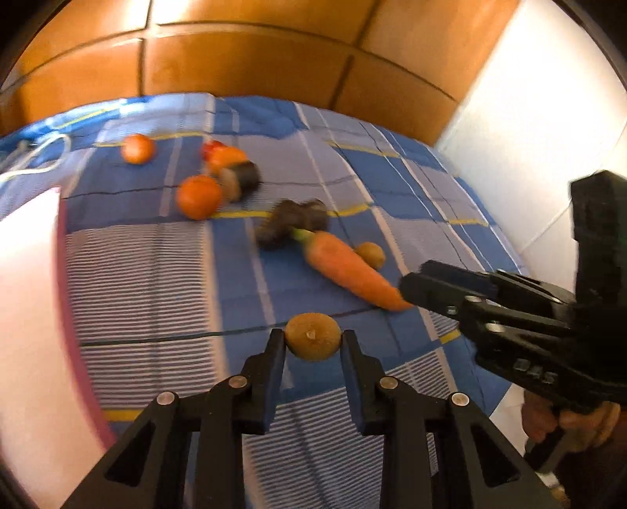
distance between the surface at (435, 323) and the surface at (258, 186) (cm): 20
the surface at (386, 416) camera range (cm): 7
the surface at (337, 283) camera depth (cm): 18
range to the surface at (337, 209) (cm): 24
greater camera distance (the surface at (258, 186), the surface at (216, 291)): surface at (258, 186)
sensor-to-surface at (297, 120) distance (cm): 33
